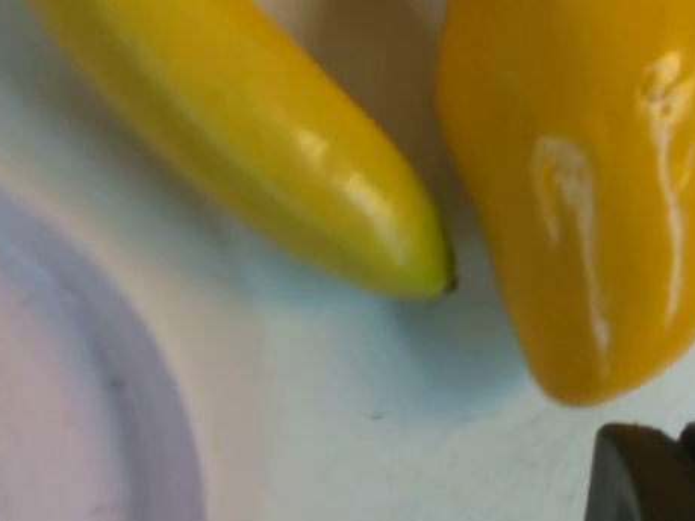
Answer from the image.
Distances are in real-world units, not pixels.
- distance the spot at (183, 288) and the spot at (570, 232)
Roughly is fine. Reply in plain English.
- The segment joining the spot at (183, 288) and the spot at (570, 232) has a length of 10 cm.
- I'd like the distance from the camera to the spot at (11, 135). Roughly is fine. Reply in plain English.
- From where the picture was taken, the spot at (11, 135) is about 22 cm away.
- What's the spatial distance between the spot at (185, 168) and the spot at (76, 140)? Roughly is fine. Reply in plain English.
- distance from the spot at (185, 168) to the spot at (76, 140) is roughly 3 cm
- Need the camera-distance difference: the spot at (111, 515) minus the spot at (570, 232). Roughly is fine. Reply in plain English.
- How much farther the spot at (111, 515) is than the spot at (570, 232) from the camera: 3 cm.
